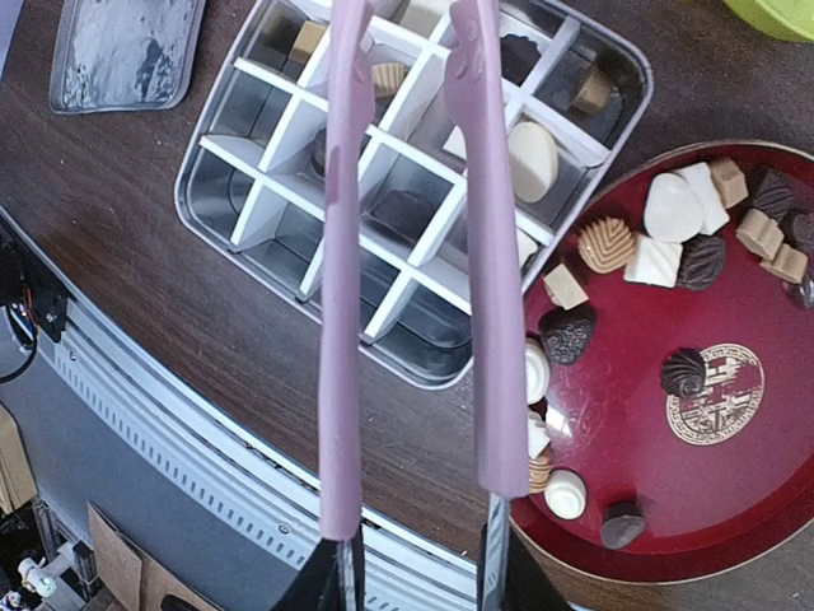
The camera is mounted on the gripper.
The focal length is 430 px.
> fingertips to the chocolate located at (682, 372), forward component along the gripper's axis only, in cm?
11.3
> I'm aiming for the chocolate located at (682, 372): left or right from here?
right
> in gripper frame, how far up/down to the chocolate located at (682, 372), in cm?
down by 3.2
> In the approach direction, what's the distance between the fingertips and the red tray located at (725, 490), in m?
0.097
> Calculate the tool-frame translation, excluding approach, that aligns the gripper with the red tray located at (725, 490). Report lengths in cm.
right by 22.2 and down by 13.0
